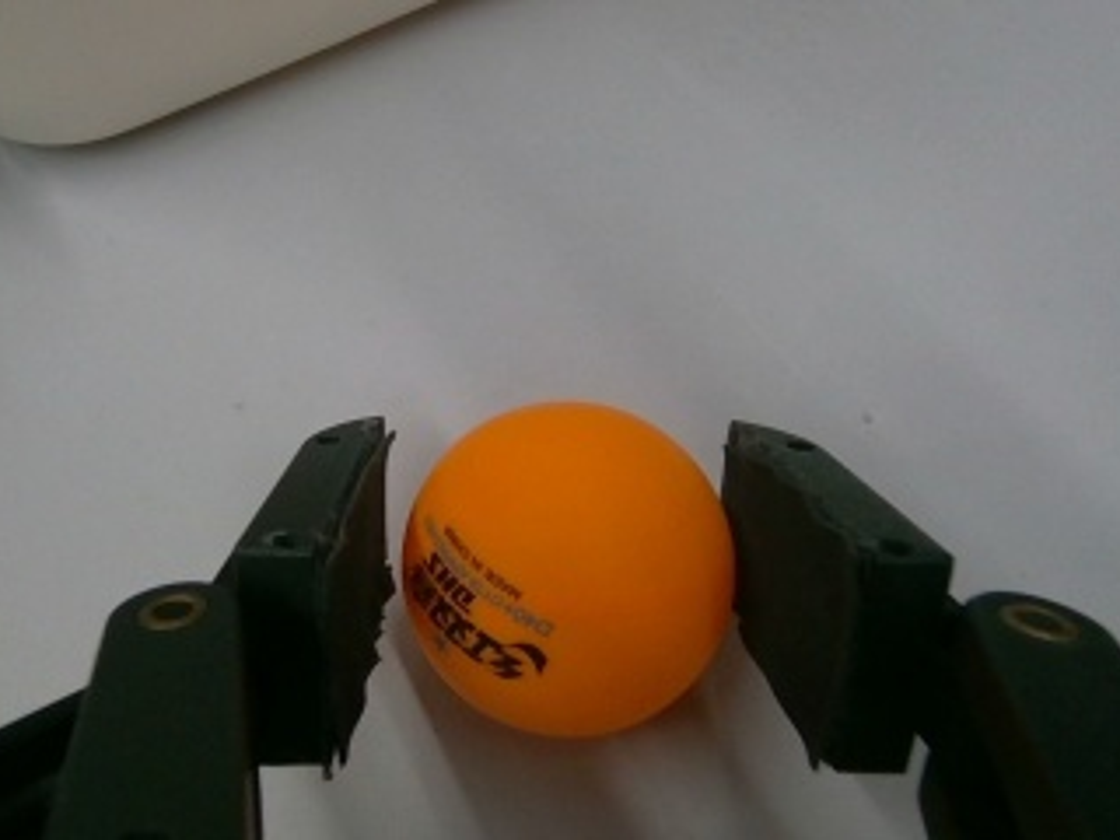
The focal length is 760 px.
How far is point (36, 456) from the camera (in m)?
0.132
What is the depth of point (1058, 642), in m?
0.059
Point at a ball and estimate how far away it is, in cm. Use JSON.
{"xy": [568, 537], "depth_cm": 6.5}
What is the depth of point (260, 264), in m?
0.149
